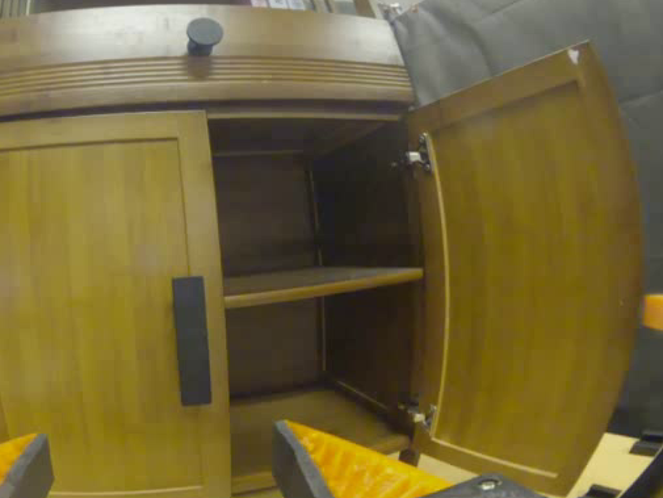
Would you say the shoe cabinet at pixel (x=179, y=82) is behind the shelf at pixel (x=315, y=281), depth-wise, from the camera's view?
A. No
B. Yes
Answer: A. No
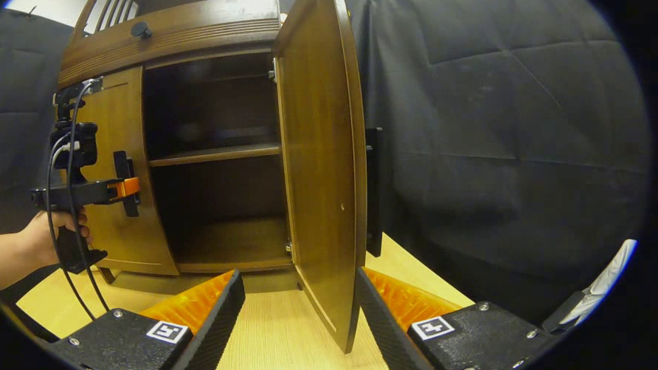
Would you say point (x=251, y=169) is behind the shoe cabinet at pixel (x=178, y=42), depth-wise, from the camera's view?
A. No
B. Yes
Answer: B. Yes
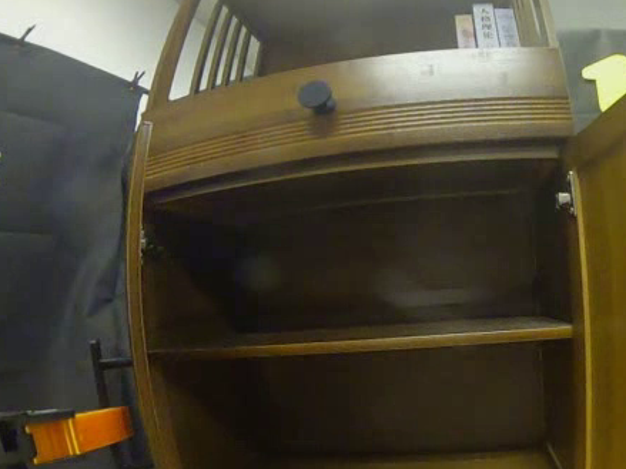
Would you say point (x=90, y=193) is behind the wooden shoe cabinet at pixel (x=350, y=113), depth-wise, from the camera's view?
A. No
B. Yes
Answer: B. Yes
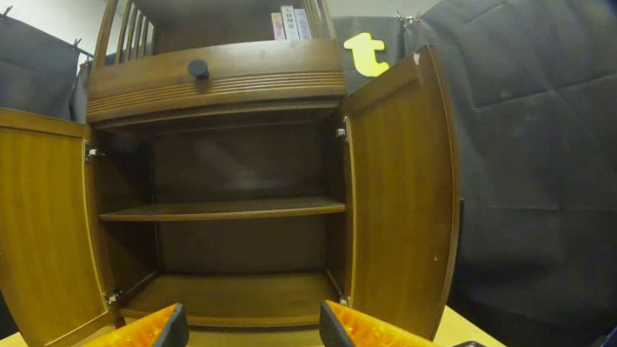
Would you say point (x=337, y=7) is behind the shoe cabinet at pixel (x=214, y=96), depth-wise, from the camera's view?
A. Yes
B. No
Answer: A. Yes
